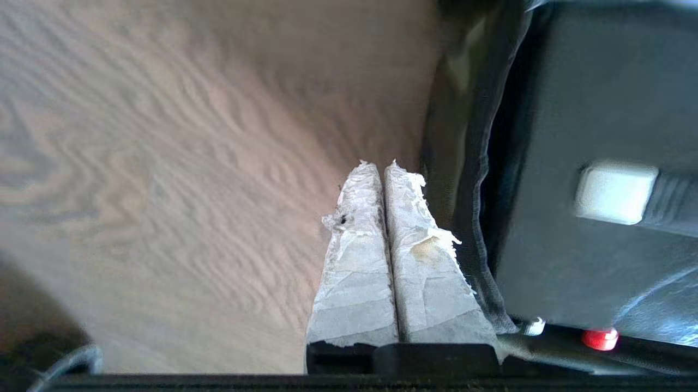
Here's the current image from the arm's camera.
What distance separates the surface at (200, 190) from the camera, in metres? That's 0.355 metres.
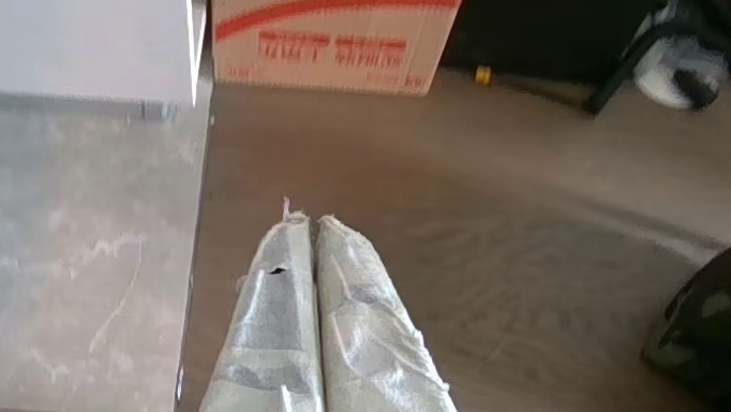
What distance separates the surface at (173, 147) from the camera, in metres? That's 0.917 metres.
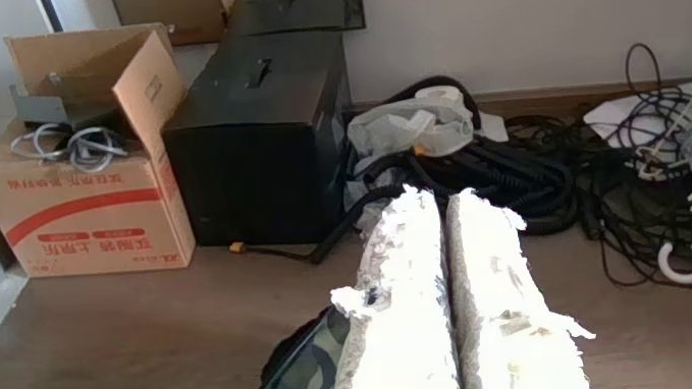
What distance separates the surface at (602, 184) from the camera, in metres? That's 1.223 metres.
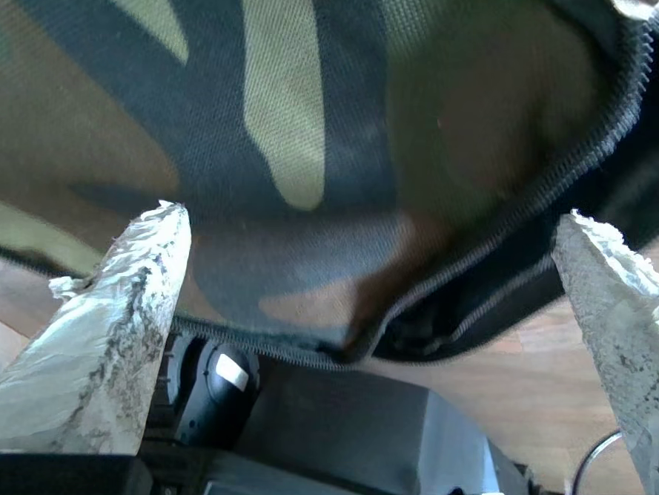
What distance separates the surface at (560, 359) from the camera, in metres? That's 0.488 metres.
